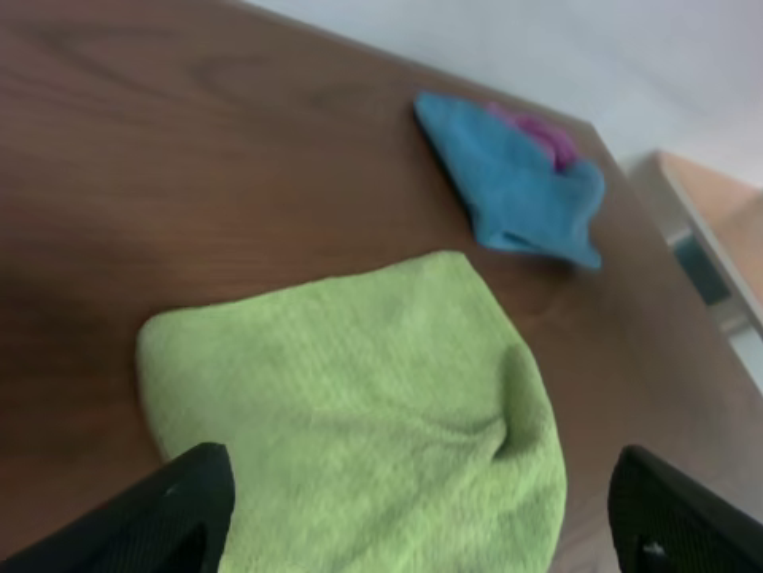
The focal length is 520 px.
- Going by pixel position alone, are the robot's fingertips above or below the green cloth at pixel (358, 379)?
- below
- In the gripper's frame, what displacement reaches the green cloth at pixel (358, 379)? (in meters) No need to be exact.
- left: 0.04 meters, down: 0.13 meters, forward: 0.21 meters
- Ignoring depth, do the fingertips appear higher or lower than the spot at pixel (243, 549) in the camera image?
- higher
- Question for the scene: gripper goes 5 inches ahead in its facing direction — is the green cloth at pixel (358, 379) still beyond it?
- yes
